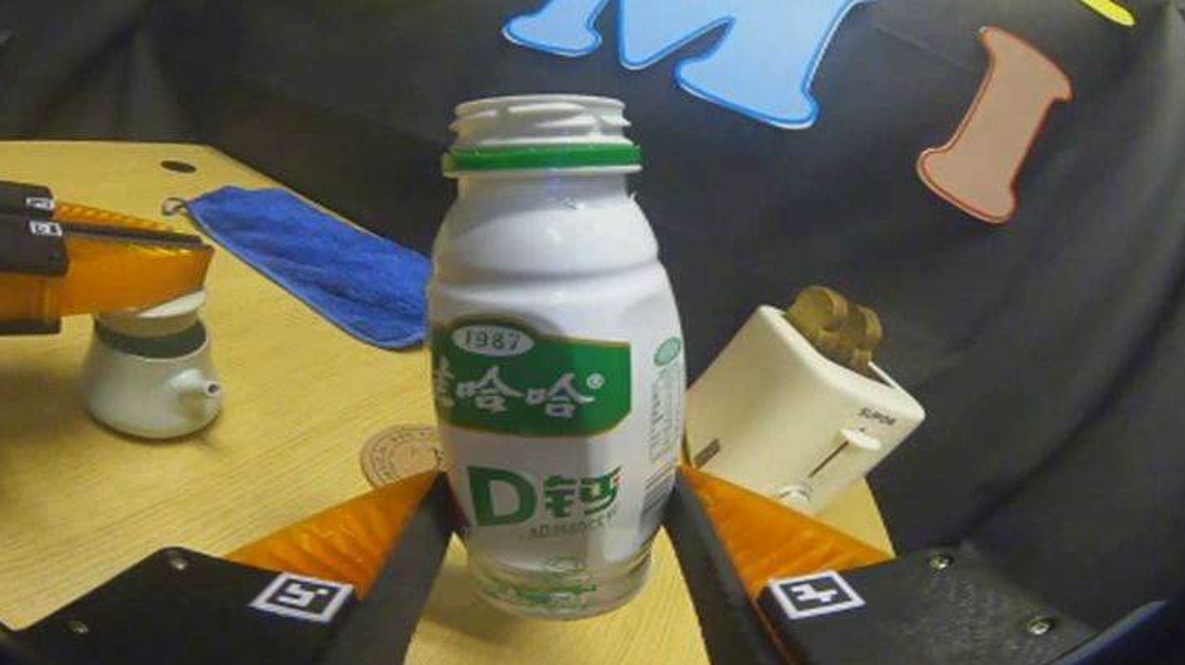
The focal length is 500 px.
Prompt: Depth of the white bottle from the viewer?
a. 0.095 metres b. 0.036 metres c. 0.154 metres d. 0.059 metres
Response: a

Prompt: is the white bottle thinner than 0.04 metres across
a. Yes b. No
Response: b

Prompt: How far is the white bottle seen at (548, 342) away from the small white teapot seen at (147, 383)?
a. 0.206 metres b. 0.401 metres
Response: a

